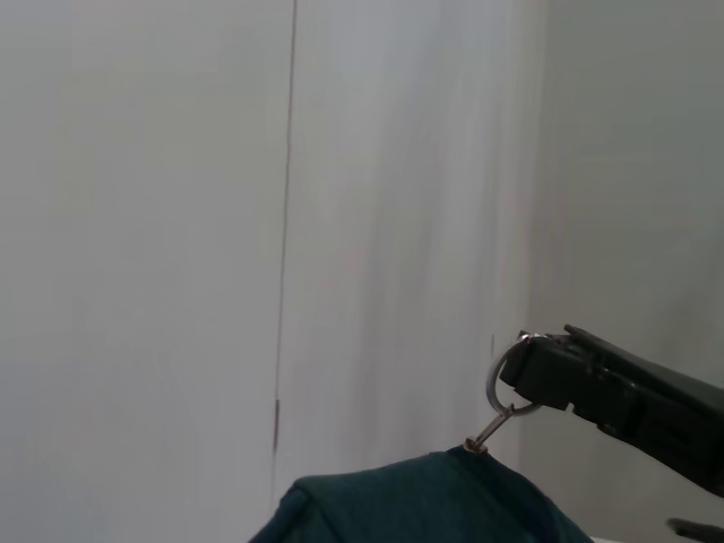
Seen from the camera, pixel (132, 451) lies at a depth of 40.6cm.
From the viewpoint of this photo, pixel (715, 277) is 126.5cm away.
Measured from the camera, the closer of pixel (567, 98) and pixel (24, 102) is pixel (24, 102).
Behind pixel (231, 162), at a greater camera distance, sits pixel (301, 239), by 8.9cm.
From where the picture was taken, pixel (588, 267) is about 135.3cm away.
